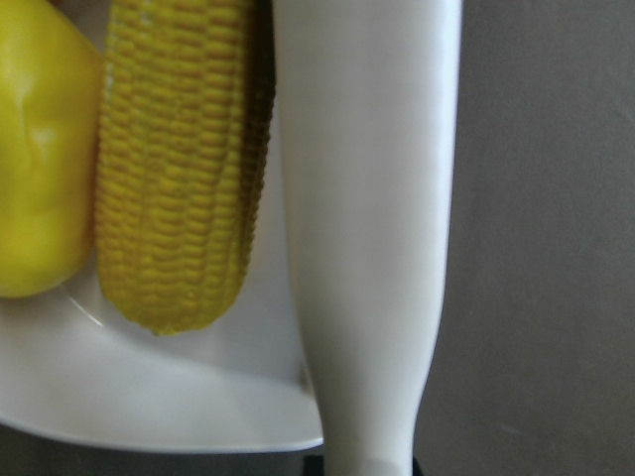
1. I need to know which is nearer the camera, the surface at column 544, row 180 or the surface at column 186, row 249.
The surface at column 186, row 249
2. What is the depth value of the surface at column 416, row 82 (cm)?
9.9cm
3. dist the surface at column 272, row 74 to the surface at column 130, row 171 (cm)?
5.1cm
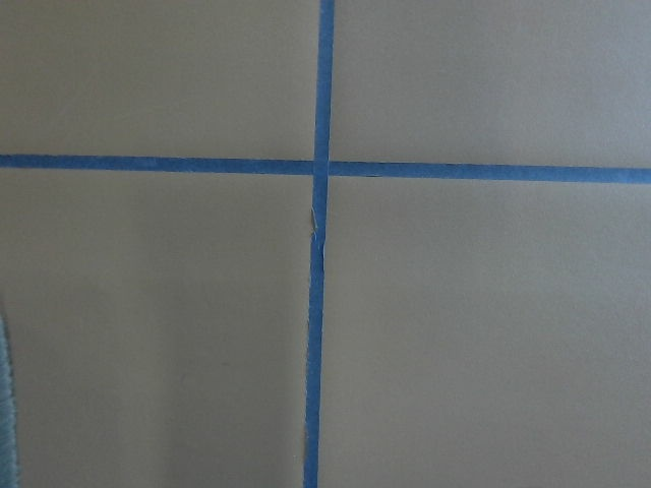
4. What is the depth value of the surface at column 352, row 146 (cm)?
32.3cm
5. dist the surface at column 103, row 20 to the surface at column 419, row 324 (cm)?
30.7cm
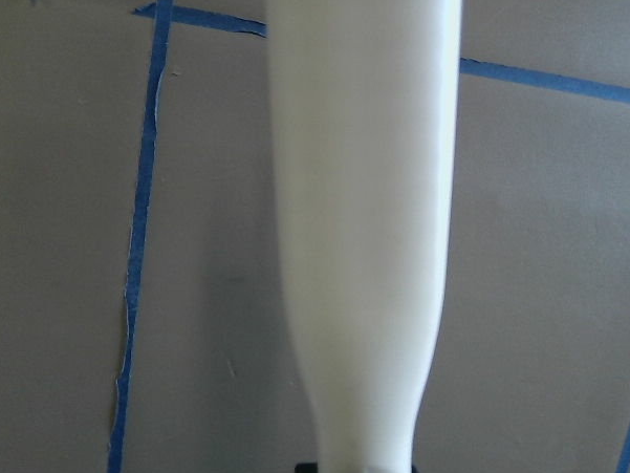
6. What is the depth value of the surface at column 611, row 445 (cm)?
39.8cm
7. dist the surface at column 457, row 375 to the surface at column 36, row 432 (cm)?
32.1cm
